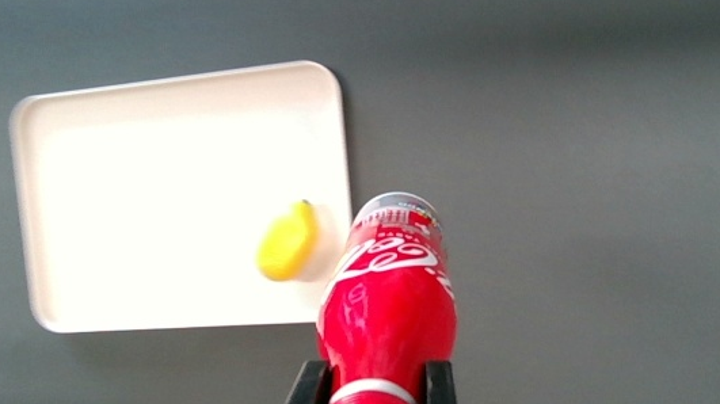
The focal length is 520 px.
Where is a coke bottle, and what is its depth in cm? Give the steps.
Pixel: (384, 331)
Edge pixels: (324, 359), (446, 361)
Size in the image = √((446 − 324)² + (361 − 359)²) = 122 px
True size ≈ 3.5 cm
Depth = focal length × true size / size in the image = 520 × 3.5 / 122 = 14.9 cm
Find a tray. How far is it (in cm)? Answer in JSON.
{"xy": [138, 251], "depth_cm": 55.3}
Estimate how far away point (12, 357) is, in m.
0.583
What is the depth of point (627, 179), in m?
0.486
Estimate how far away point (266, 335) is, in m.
0.542
